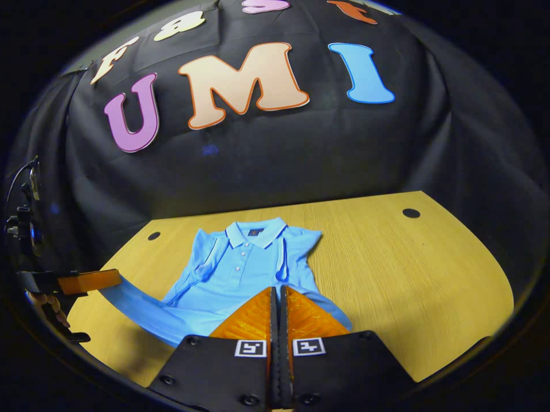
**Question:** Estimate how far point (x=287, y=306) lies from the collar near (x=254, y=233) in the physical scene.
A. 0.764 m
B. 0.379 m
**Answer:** B

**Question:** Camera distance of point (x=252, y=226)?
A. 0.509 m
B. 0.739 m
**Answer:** A

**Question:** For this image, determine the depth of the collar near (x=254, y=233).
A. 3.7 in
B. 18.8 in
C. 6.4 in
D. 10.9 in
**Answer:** B

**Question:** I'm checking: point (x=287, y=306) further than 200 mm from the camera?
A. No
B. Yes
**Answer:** A

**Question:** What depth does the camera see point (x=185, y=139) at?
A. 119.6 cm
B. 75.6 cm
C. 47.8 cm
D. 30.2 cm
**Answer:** C

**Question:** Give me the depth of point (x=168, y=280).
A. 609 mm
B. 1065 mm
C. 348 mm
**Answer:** C

